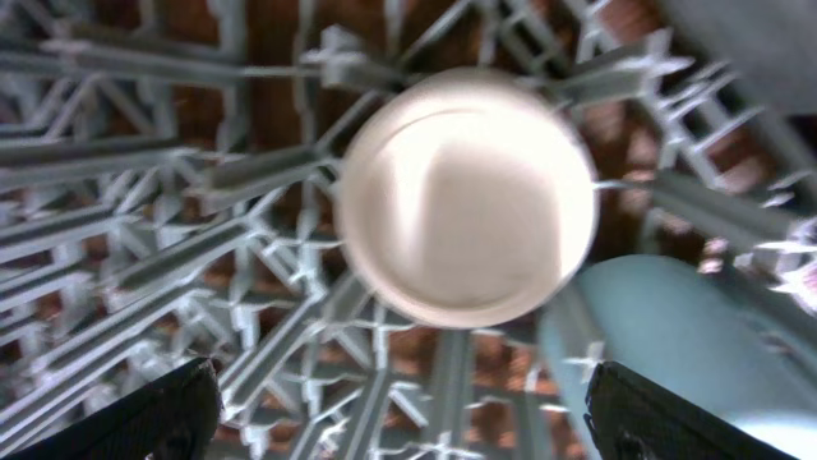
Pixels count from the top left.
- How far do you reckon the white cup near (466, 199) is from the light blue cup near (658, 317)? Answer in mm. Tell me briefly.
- About 88 millimeters apart.
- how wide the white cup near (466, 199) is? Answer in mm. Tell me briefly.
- roughly 56 millimeters
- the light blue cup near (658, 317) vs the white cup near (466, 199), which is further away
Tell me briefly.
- Looks like the light blue cup.
